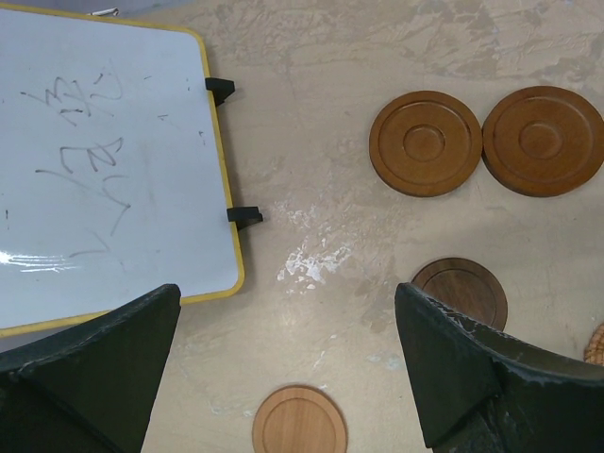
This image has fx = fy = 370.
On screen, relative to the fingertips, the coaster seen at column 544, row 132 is higher.
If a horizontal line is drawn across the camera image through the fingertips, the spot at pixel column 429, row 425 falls below it.
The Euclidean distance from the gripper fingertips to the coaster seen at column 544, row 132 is 13 inches.
